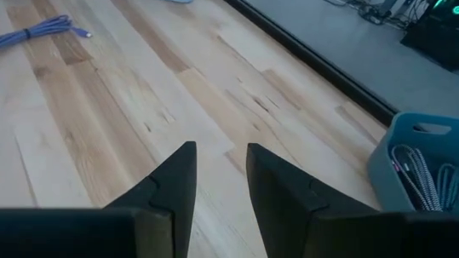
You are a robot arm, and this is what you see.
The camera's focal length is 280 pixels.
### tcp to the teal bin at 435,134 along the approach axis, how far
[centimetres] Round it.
21

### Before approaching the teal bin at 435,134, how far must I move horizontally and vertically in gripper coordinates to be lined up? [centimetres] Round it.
right: 28 / down: 10

